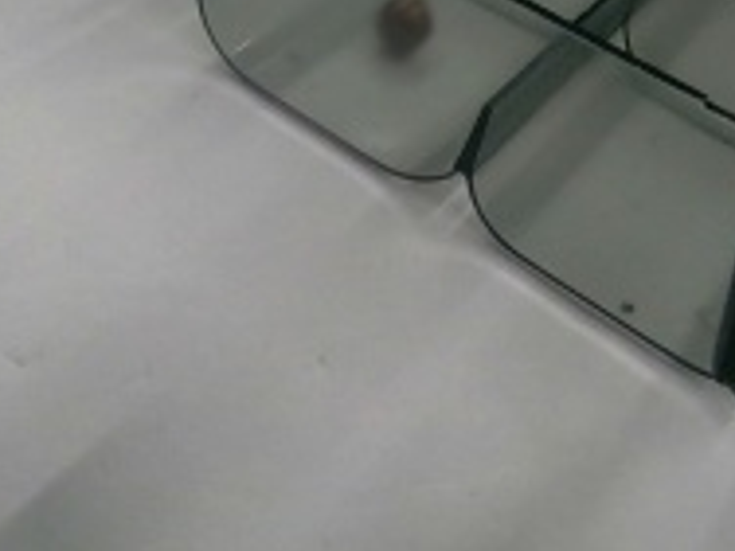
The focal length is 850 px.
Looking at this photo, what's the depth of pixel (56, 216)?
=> about 133 millimetres
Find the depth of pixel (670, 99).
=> about 111 millimetres
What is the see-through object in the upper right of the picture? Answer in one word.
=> Container
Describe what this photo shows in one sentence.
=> Part of a clear, smoky divided container sits on a pale surface, with a small blurry brown object in one section and a tiny dark speck in another.
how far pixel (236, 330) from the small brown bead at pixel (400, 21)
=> about 53 millimetres
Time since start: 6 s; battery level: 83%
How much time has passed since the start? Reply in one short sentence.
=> 6 seconds have passed since the start.
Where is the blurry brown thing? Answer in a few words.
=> In the left compartment
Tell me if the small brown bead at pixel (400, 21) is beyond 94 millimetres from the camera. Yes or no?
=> yes
